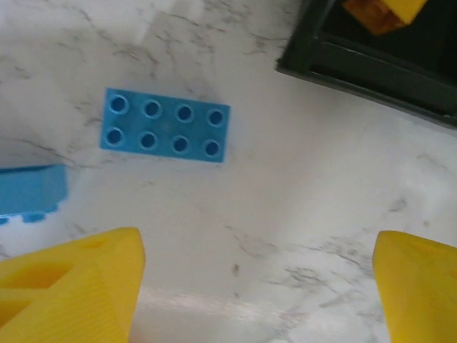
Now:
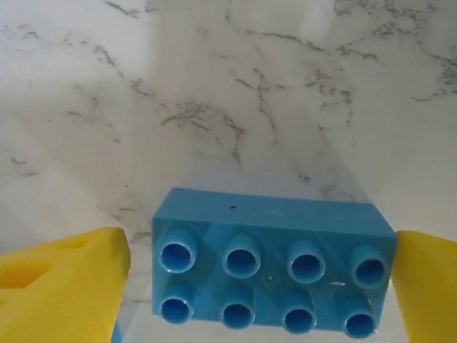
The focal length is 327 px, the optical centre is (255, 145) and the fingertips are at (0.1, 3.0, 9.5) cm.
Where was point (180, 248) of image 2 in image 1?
[121, 101]
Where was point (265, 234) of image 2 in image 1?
[164, 100]
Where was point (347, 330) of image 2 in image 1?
[206, 151]
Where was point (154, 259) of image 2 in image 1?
[105, 110]
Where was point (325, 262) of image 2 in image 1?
[195, 115]
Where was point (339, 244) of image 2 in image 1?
[202, 106]
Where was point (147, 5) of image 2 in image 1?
out of view
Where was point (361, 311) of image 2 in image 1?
[213, 140]
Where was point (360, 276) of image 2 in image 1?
[211, 121]
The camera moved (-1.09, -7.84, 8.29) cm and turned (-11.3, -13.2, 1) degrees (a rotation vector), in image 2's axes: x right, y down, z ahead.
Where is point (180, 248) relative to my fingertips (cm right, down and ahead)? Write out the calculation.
Same point in image 1: (121, 101)
Lens distortion: small
With the camera's turn undone = (121, 101) rotated by (11.3, 13.2, -1) degrees = (198, 39)
Shift in y = 39 - 248 = -209 px
Pixels from centre = 39 - 145 = -106 px
Depth = (focal length · move down - pixels from centre · move ahead) / shift = (327 · (-7.84) - (-106) · 8.29) / (-209) = (-2563.68 - (-878.74)) / (-209) = -1684.94 / (-209) = 8.1 cm
Right of the camera = (x - centre x) · depth / focal length = (180 - 255) · 8.1 / 327 = -1.9 cm
Down from the camera = (y - centre y) · depth / focal length = (248 - 145) · 8.1 / 327 = 2.6 cm
From the fingertips = (right, down, depth) - fingertips = (-1.9, 2.6, 8.1) - (0.1, 3.0, 9.5) = (-2.0, -0.4, -1.4) cm
Between the fingers? maybe
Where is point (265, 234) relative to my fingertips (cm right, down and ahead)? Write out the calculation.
Same point in image 1: (164, 100)
Lens distortion: small
With the camera's turn undone = (164, 100) rotated by (11.3, 13.2, -1) degrees = (238, 35)
Shift in y = 35 - 234 = -199 px
Pixels from centre = 35 - 145 = -110 px
Depth = (focal length · move down - pixels from centre · move ahead) / shift = (327 · (-7.84) - (-110) · 8.29) / (-199) = (-2563.68 - (-911.9)) / (-199) = -1651.78 / (-199) = 8.3 cm
Right of the camera = (x - centre x) · depth / focal length = (265 - 255) · 8.3 / 327 = 0.3 cm
Down from the camera = (y - centre y) · depth / focal length = (234 - 145) · 8.3 / 327 = 2.3 cm
From the fingertips = (right, down, depth) - fingertips = (0.3, 2.3, 8.3) - (0.1, 3.0, 9.5) = (0.2, -0.7, -1.2) cm
Between the fingers? maybe
